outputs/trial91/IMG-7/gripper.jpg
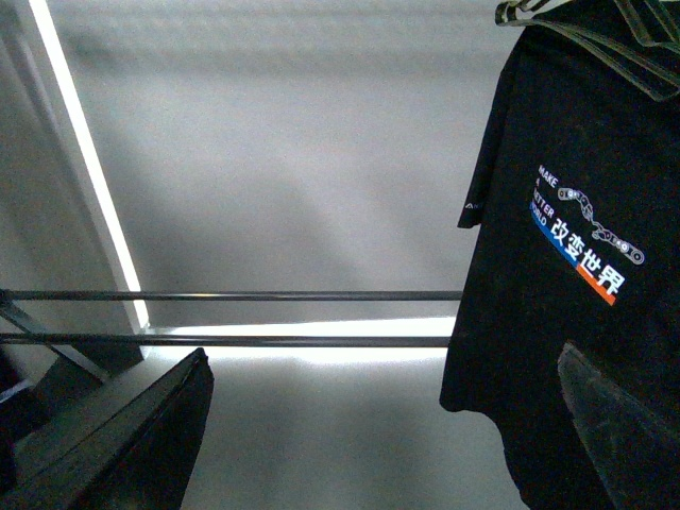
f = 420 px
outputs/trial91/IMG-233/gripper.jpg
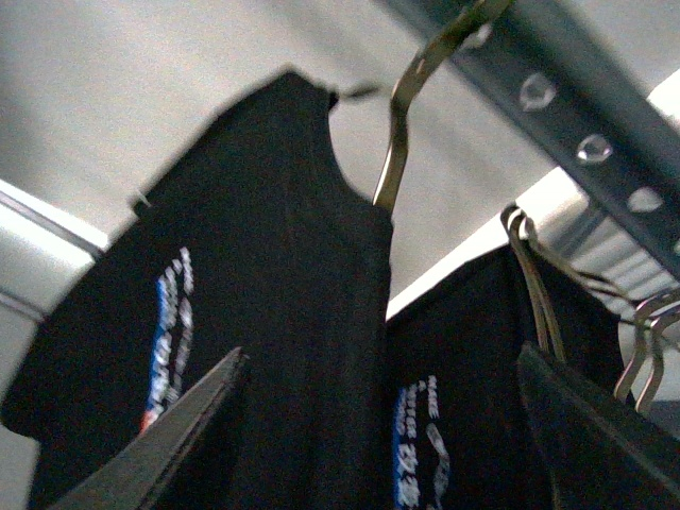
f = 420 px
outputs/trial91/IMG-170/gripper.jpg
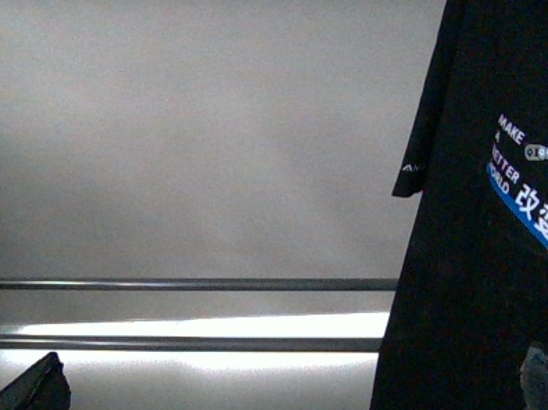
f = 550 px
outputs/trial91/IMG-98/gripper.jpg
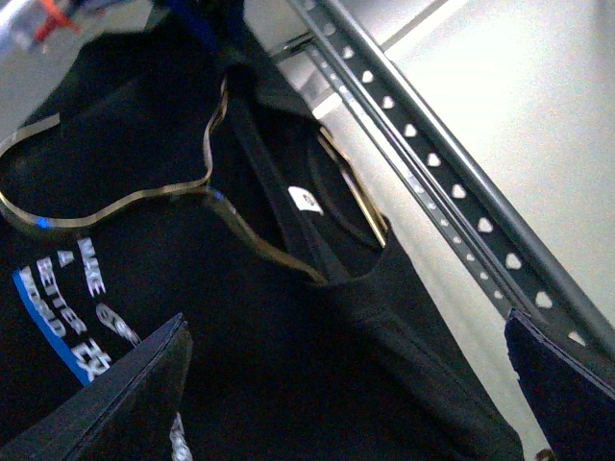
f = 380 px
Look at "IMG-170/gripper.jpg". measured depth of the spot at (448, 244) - 707 millimeters
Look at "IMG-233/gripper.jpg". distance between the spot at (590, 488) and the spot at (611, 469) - 9 millimeters
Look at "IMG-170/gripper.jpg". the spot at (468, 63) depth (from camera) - 673 millimeters
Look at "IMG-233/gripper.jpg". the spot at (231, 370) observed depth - 90 millimeters
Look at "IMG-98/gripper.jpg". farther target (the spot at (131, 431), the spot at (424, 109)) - the spot at (424, 109)
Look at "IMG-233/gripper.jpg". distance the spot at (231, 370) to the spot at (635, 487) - 75 millimeters
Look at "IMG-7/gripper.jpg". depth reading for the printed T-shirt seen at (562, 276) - 558 millimeters
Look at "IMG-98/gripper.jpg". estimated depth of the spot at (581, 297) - 407 millimeters
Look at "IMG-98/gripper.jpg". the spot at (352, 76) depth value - 503 millimeters
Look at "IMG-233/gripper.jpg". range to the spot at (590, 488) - 78 millimeters
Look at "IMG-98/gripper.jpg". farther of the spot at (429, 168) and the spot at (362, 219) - the spot at (429, 168)
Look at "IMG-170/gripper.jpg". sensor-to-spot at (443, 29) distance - 700 millimeters
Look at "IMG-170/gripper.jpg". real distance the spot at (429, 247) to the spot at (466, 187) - 94 millimeters
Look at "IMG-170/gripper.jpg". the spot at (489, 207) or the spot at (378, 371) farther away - the spot at (378, 371)
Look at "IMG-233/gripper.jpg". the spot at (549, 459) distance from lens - 90 millimeters
